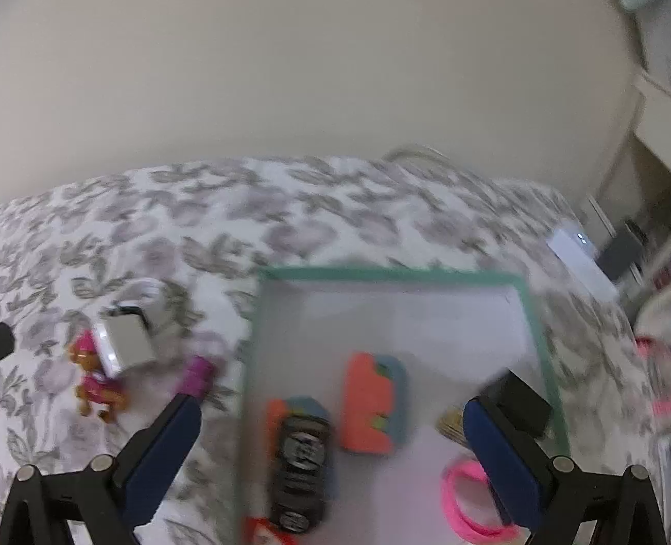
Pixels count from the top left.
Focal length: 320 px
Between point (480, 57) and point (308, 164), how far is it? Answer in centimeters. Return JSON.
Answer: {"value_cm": 28.6}
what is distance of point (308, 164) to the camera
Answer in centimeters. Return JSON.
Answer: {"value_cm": 40.6}
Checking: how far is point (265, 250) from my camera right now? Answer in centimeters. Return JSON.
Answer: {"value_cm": 30.6}
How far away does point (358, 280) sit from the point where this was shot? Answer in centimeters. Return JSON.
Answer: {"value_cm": 26.4}
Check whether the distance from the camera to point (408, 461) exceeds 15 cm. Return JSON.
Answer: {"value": true}
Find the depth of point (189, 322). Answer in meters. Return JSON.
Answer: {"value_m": 0.252}
